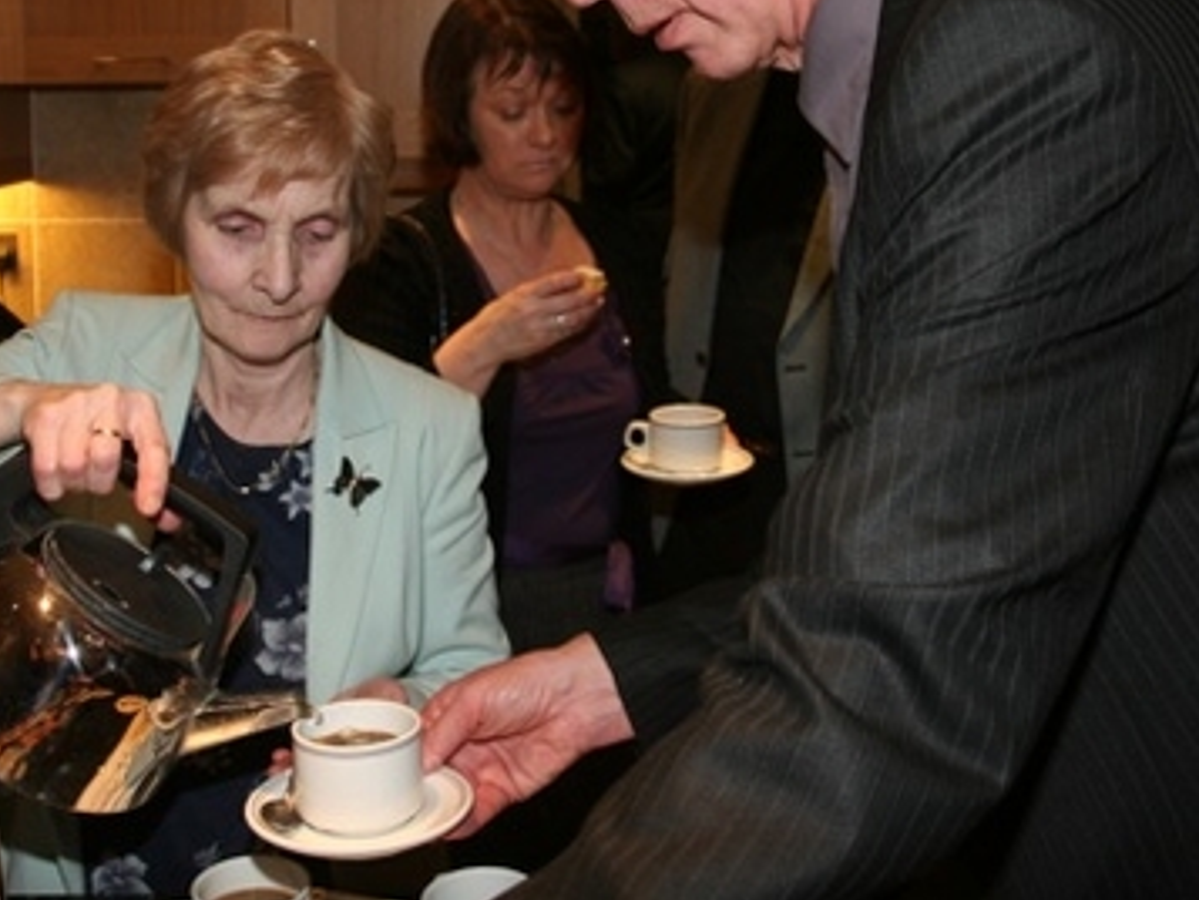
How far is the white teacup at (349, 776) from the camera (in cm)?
118.8
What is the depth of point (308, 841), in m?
1.195
